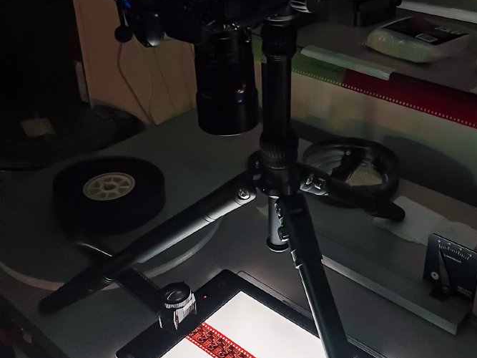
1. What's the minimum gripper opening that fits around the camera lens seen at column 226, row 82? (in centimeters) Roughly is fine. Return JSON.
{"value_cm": 7}
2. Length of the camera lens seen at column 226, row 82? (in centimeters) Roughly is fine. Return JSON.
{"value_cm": 12}
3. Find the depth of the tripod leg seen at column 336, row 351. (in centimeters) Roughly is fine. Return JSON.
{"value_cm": 87}
